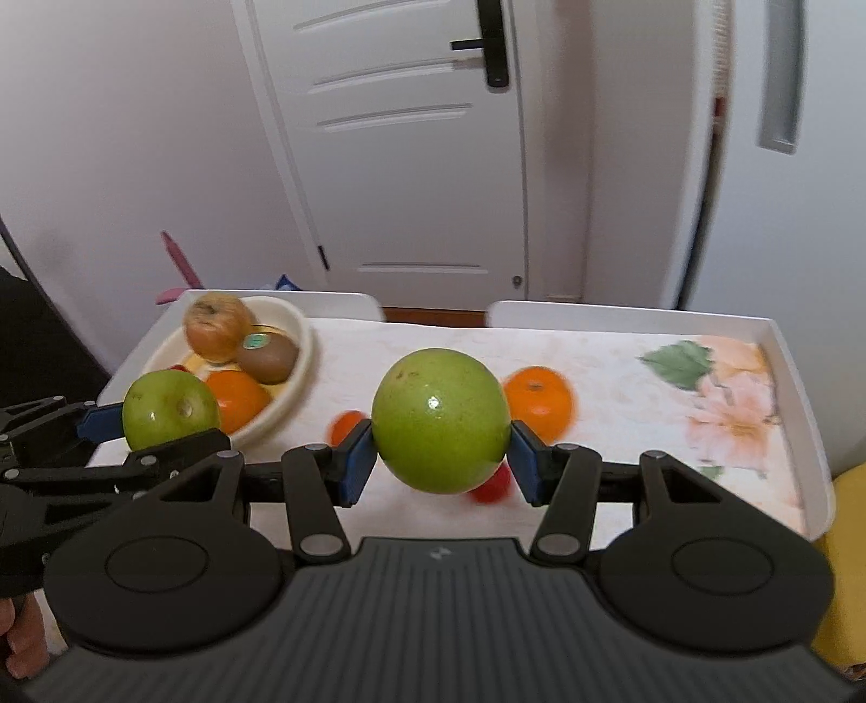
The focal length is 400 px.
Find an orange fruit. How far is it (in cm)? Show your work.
Location: (539, 396)
Edges: (510, 377), (571, 422)
Apparent span = sqrt((571 - 510)^2 + (422 - 377)^2) = 76 px
Real span: about 5.3 cm
Depth = focal length * real span / apparent span = 400 * 5.3 / 76 = 27.9 cm
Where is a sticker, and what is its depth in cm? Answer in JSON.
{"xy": [257, 340], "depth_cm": 33.8}
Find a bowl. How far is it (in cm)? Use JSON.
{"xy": [275, 316], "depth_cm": 39.6}
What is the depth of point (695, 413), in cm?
27.2
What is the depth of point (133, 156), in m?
0.689
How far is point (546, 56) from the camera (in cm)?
84.2
